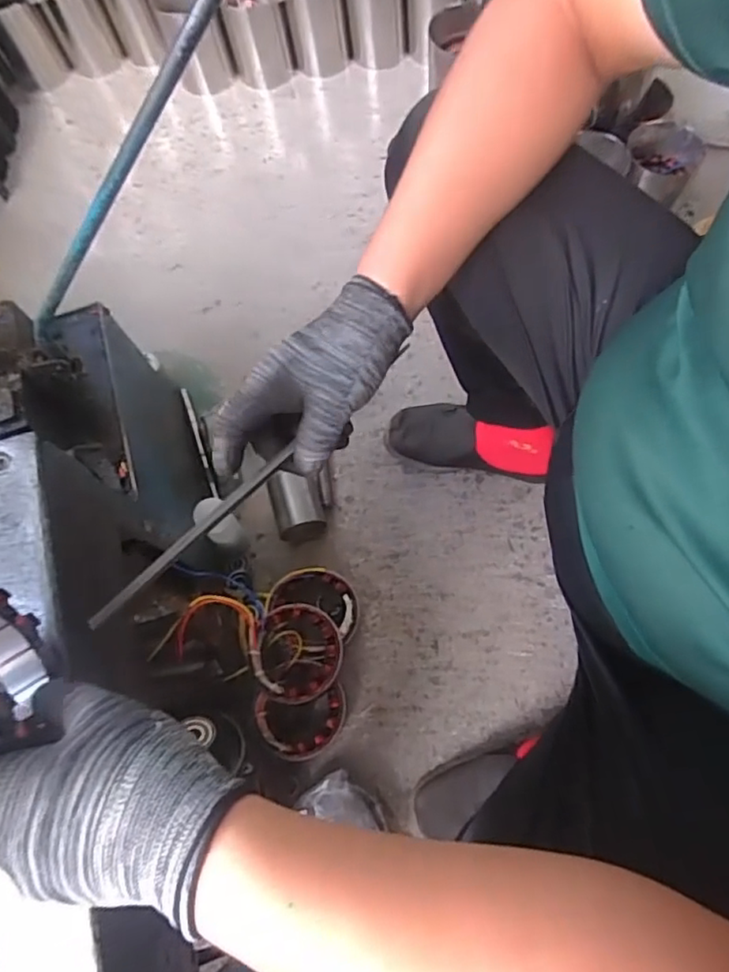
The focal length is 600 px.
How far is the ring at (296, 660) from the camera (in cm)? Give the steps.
Endpoints: (297, 603), (296, 705)
Actual size ≈ 12.9 cm
Apparent size = √((297 - 296)² + (705 - 603)²) = 102 px
Distance = focal length × actual size / apparent size = 600 × 12.9 / 102 = 75.9 cm
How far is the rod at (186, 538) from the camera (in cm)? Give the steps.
Endpoints: (91, 629), (293, 446)
Actual size ≈ 18.6 cm
Apparent size = √((293 - 91)² + (629 - 446)²) = 273 px
Distance = focal length × actual size / apparent size = 600 × 18.6 / 273 = 40.9 cm
